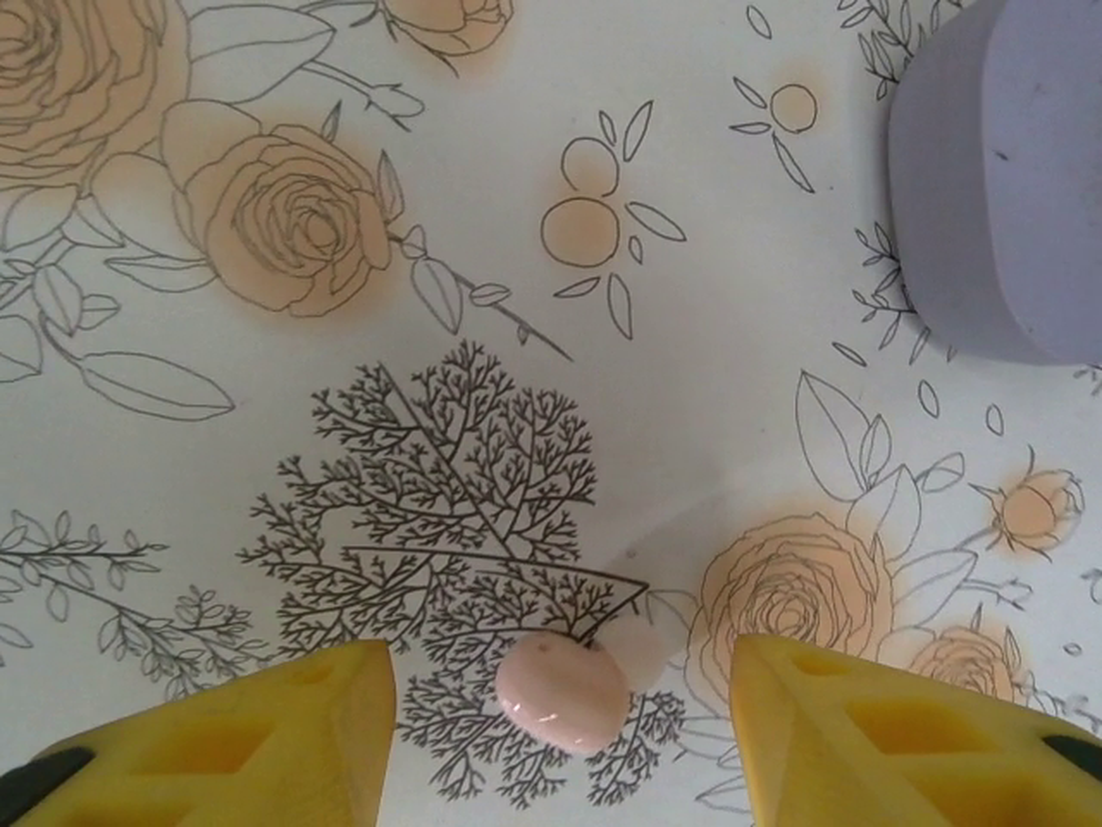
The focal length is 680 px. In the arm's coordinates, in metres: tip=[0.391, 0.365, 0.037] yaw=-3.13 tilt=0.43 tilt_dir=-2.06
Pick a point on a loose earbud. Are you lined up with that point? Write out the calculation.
Loose earbud: at (563, 691)
Going straight down, the gripper lands at: (542, 628)
Offset right in the picture ≈ 0.002 m
Offset up in the picture ≈ -0.007 m
Picture right, in the arm's axes = (cos(yaw), sin(yaw)) = (cos(-3.13), sin(-3.13)) = (-1.000, -0.012)
Picture up, in the arm's axes = (-sin(yaw), cos(yaw)) = (0.012, -1.000)
Move = offset right × picture right + offset up × picture up = 0.002 × (-1.000, -0.012) + (-0.007) × (0.012, -1.000) = (-0.002, 0.007) m
New position = tip + move = (0.391, 0.365) + (-0.002, 0.007) = (0.389, 0.372) m
Distance to move = √((-0.002)² + 0.007²) = 0.007 m
Lined up (within 0.02 m)? 0.007 < 0.02, so yes
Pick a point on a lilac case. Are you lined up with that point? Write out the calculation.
Lilac case: at (1016, 192)
Going straight down, the gripper lands at: (542, 628)
Offset right in the picture ≈ 0.064 m
Offset up in the picture ≈ 0.065 m
Picture right, in the arm's axes = (cos(yaw), sin(yaw)) = (cos(-3.13), sin(-3.13)) = (-1.000, -0.012)
Picture up, in the arm's axes = (-sin(yaw), cos(yaw)) = (0.012, -1.000)
Move = offset right × picture right + offset up × picture up = 0.064 × (-1.000, -0.012) + 0.065 × (0.012, -1.000) = (-0.063, -0.066) m
New position = tip + move = (0.391, 0.365) + (-0.063, -0.066) = (0.328, 0.299) m
Distance to move = √((-0.063)² + (-0.066)²) = 0.091 m
Lined up (within 0.02 m)? 0.091 ≥ 0.02, so no
